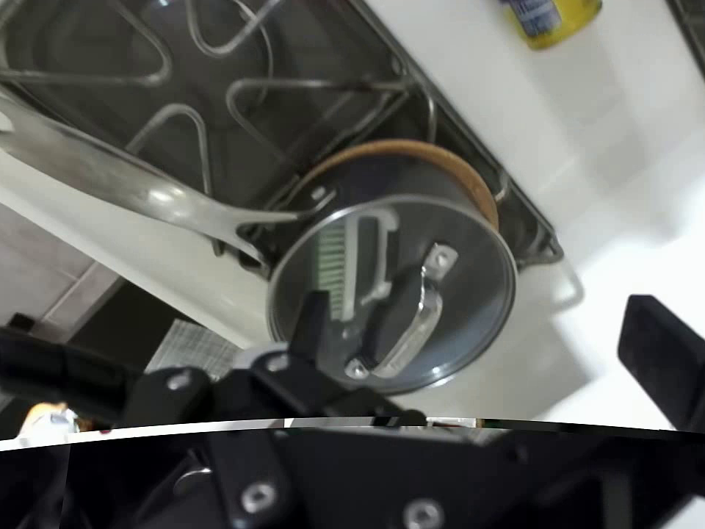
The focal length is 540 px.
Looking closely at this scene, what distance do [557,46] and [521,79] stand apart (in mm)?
35

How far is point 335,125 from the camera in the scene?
43.2cm

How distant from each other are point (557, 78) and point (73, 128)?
1.231 ft

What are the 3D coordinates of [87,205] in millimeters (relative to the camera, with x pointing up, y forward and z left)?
(47, 435, 208)

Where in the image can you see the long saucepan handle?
[117, 175]

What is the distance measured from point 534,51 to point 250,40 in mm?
216

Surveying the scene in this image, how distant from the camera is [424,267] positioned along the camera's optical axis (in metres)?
0.352

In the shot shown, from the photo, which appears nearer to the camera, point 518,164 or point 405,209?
point 405,209

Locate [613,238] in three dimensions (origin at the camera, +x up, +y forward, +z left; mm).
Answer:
(25, 510, -252)

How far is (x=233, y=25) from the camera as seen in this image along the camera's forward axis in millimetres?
385

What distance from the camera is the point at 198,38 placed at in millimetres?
387

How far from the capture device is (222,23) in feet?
1.258

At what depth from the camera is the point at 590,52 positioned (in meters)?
0.419

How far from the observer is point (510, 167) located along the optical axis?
466mm

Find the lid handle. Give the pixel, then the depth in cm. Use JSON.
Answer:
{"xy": [413, 333], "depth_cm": 35.5}

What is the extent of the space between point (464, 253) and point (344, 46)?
0.182 m

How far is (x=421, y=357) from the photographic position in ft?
1.258
